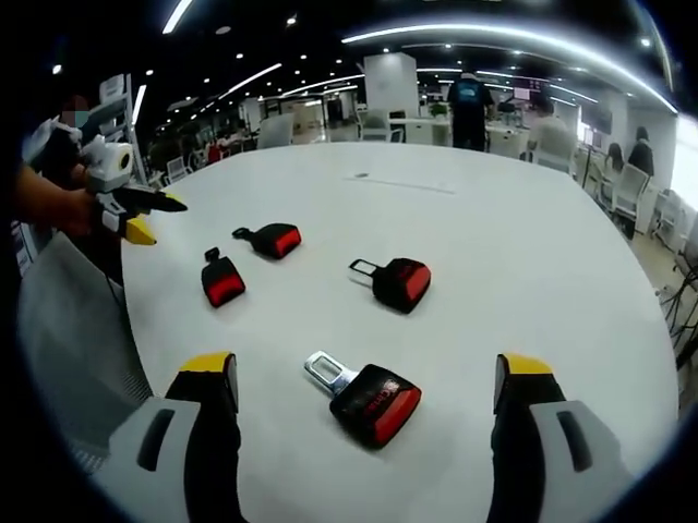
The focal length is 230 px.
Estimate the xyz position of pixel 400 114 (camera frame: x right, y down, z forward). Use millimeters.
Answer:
(814, -2611, 3623)

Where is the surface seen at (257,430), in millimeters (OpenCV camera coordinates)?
(-75, 133, 127)

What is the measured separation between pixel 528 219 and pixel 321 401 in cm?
44.9

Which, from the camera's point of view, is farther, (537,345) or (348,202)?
(348,202)

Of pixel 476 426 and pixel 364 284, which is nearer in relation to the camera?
pixel 476 426

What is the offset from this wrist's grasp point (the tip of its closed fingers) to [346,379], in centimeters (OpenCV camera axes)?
(-1.2, 3.1, 3.2)

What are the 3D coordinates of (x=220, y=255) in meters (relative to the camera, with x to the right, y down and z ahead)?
(-0.226, -0.002, 0.340)

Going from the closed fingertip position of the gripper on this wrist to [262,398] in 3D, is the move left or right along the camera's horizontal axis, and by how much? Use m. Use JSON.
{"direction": "left", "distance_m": 0.081}

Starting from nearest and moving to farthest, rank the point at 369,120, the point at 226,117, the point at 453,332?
the point at 453,332, the point at 369,120, the point at 226,117

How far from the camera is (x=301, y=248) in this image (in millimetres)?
331

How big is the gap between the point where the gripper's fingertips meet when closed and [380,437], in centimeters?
5.3

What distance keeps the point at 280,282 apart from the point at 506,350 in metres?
0.257

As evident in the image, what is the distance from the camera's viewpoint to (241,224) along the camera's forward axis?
0.427 m

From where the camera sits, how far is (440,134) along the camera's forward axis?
2.820 metres

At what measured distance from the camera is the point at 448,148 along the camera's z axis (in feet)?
3.109

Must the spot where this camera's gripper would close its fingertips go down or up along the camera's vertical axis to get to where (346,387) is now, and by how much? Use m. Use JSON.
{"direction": "down", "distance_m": 0.028}

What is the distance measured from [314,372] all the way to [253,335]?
0.081 m

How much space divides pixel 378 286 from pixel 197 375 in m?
0.184

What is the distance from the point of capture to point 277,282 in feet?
0.893

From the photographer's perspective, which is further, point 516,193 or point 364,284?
point 516,193

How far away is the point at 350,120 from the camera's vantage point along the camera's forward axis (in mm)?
4919

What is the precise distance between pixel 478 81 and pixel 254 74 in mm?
5510

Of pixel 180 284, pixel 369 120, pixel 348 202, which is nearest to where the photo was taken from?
pixel 180 284

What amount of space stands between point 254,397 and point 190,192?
102.4cm

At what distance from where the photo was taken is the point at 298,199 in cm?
50.1

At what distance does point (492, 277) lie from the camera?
24.3 cm

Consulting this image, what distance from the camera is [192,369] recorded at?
6.2cm
